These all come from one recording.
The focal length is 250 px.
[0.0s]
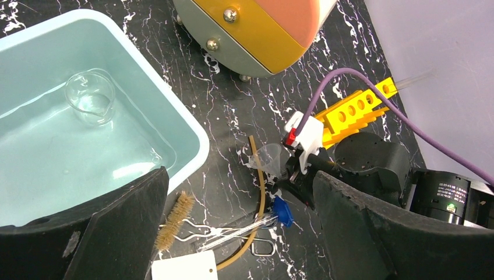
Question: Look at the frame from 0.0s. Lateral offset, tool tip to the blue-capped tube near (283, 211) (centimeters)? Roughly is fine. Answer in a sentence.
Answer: The left/right displacement of the blue-capped tube near (283, 211) relative to the tool tip is 7 cm right.

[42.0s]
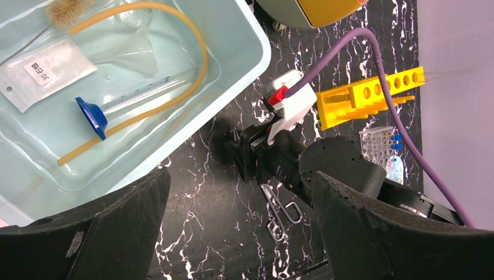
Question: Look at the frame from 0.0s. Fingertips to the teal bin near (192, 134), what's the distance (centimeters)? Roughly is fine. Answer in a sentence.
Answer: Measured from the fingertips, the teal bin near (192, 134) is 16 cm away.

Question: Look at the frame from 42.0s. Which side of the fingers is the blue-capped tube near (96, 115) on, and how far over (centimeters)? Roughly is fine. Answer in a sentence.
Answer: Lining my fingers up with the blue-capped tube near (96, 115) takes a sideways move of 17 cm left.

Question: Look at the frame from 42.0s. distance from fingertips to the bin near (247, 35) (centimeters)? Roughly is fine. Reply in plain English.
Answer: Straight-line range from the fingertips to the bin near (247, 35): 20 cm.

